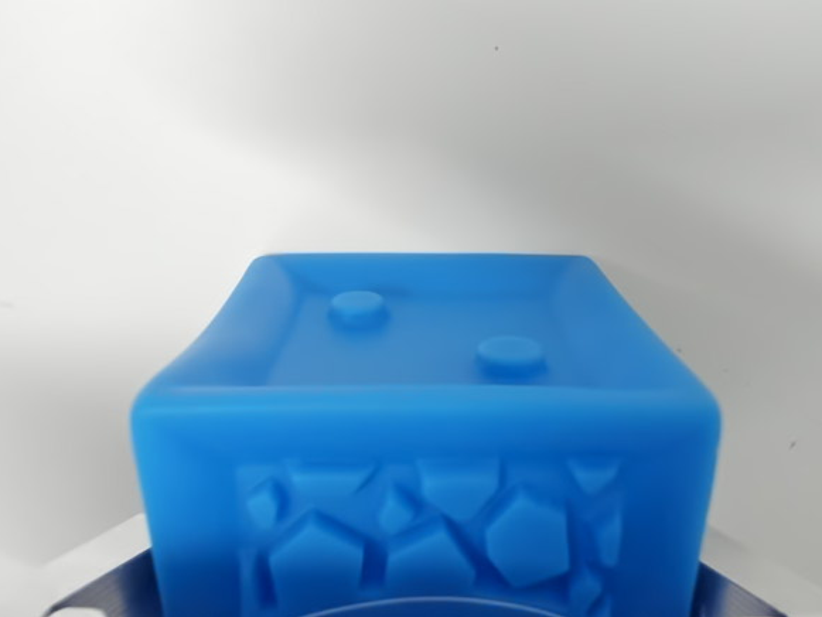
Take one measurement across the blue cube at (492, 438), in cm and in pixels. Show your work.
True span ~ 5.6 cm
Edges: (135, 438), (718, 438)
Span in pixels = 718 - 135 = 583 px
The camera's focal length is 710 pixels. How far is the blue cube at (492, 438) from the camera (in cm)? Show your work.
Distance from the camera = focal length * true span / span in pixels = 710 * 5.6 / 583 = 6.8 cm
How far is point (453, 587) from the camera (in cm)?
7.4
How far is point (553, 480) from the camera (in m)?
0.070
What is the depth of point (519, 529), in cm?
7.1
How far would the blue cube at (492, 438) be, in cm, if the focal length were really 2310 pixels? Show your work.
Distance from the camera = focal length * true span / span in pixels = 2310 * 5.6 / 583 = 22.2 cm
